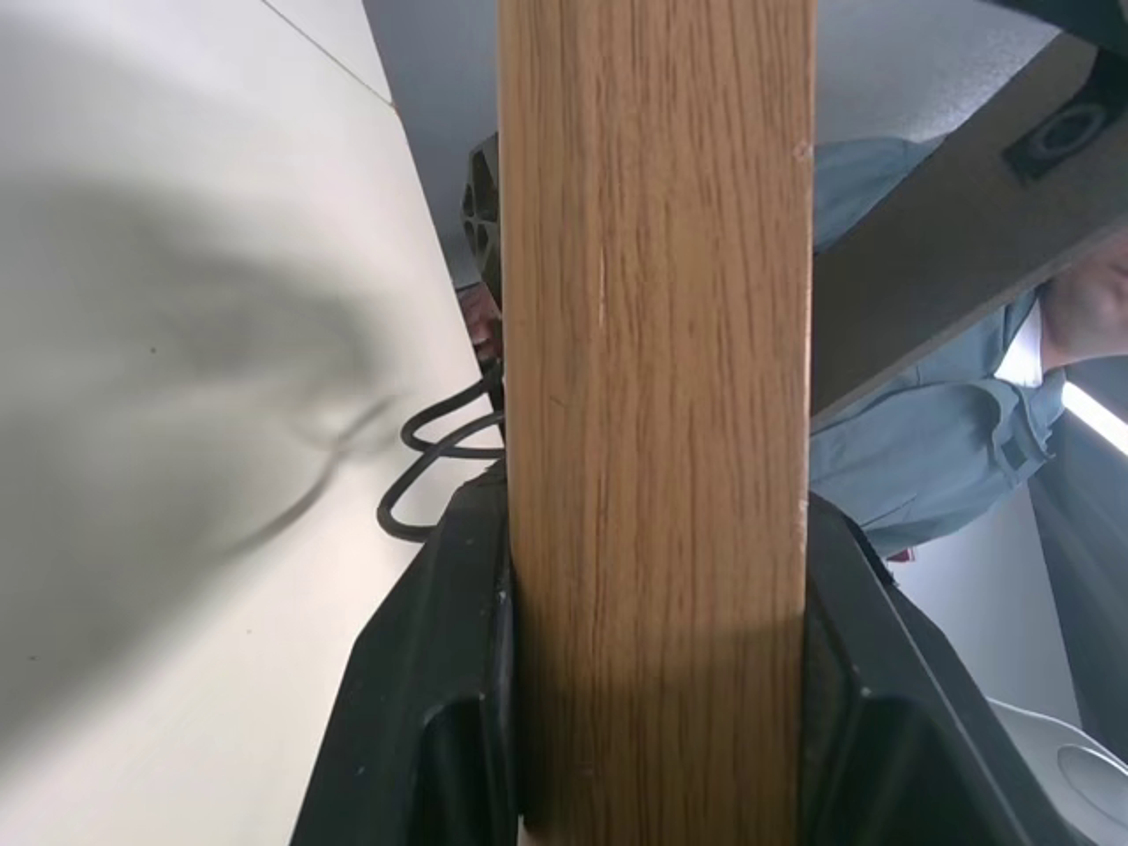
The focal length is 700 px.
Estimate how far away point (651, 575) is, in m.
0.066
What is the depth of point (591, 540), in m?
0.066
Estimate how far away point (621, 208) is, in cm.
6.7
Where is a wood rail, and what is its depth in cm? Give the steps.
Pixel: (658, 439)
Opposite edges: (508, 423), (808, 423)
Size in the image = 808 - 508 = 300 px
True size ≈ 2.9 cm
Depth = focal length × true size / size in the image = 700 × 2.9 / 300 = 6.8 cm
